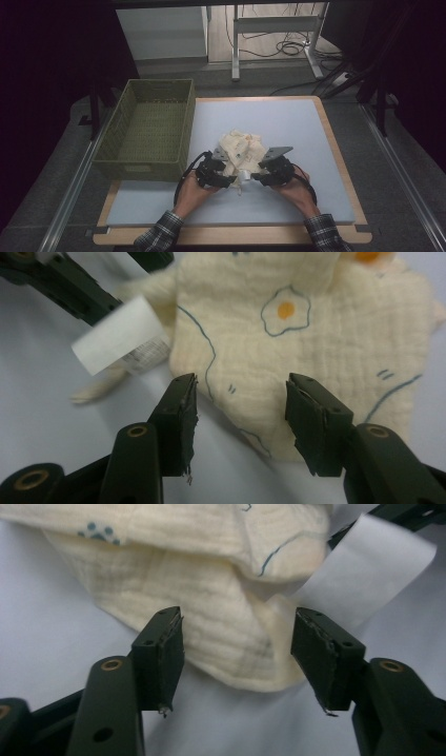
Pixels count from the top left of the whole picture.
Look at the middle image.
Can you measure the spot at pixel (232, 480) to the white paper label at pixel (118, 335)?
a. 19.3 cm
b. 9.2 cm
b
Can you measure the spot at pixel (11, 264) to the spot at pixel (220, 475)?
a. 7.9 cm
b. 13.2 cm
c. 4.7 cm
b
Can you measure the spot at pixel (172, 464) to the spot at pixel (232, 329)?
a. 29.0 cm
b. 6.8 cm
c. 11.1 cm
d. 17.9 cm
b
Can you measure the spot at pixel (80, 393) to the spot at pixel (131, 337)?
a. 3.4 cm
b. 5.1 cm
b
